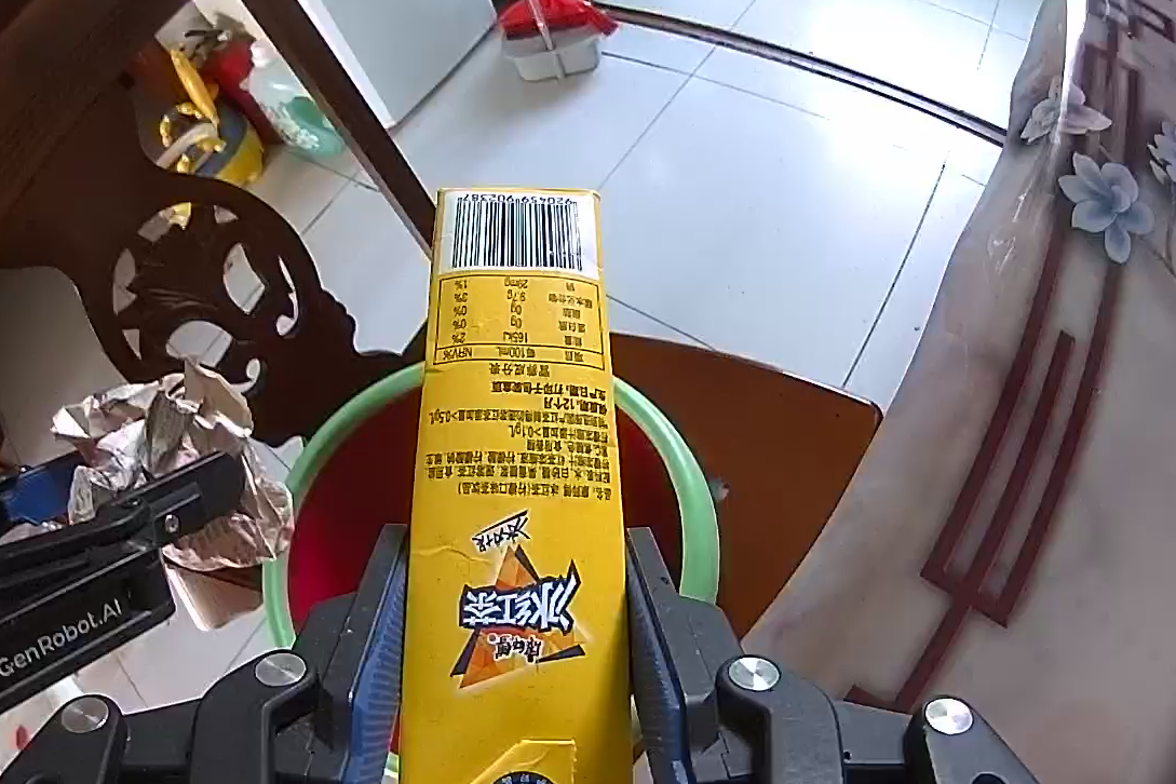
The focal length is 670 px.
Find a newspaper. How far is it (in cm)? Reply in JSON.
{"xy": [162, 444], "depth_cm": 18.6}
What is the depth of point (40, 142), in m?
0.313
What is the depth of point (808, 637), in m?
0.203
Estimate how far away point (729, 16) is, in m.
1.404
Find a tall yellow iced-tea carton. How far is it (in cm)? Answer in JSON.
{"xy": [515, 498], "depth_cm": 11.0}
